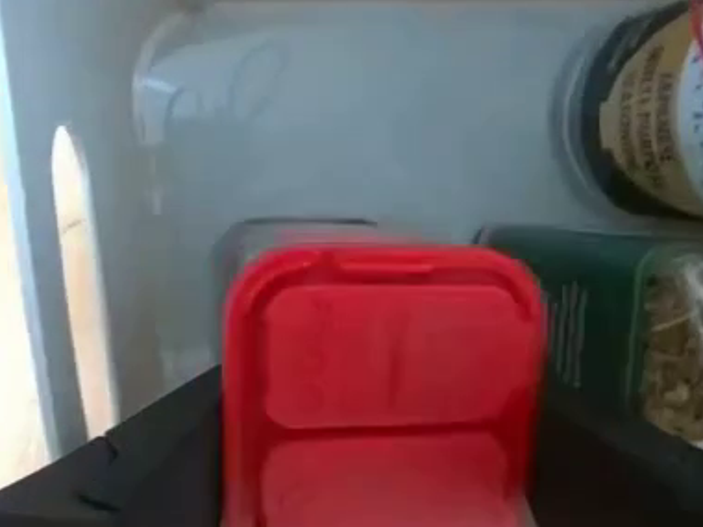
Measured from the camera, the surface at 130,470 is 6.4 cm away.
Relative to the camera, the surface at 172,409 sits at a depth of 8.2 cm.
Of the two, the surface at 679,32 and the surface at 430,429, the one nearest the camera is the surface at 430,429.
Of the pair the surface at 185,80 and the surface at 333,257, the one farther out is the surface at 185,80.
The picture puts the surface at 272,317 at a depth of 8.0 cm.
